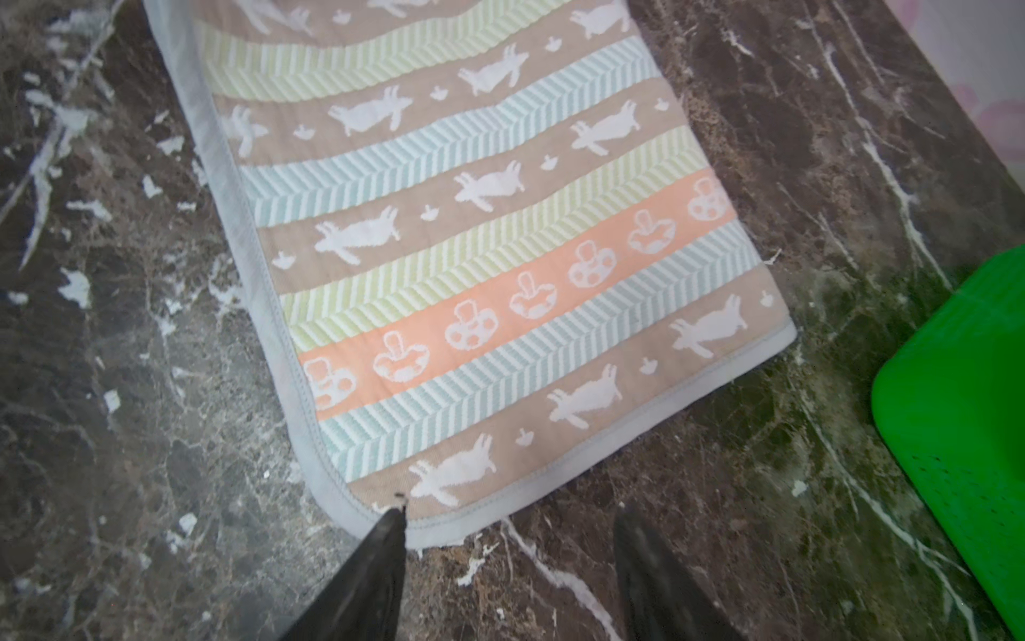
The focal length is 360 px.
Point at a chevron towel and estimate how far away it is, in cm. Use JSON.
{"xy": [507, 279], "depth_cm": 21.0}
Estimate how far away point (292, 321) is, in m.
0.18
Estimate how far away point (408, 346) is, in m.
0.19
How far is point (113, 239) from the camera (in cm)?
17.8
